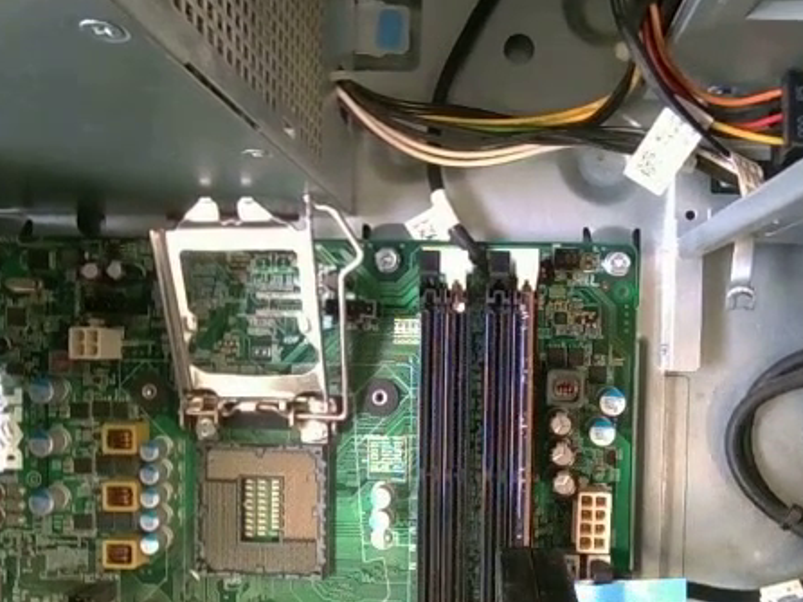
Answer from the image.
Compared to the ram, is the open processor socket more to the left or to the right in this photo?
left

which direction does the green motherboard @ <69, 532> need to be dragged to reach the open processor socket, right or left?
right

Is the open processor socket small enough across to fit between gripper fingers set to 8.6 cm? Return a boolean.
True

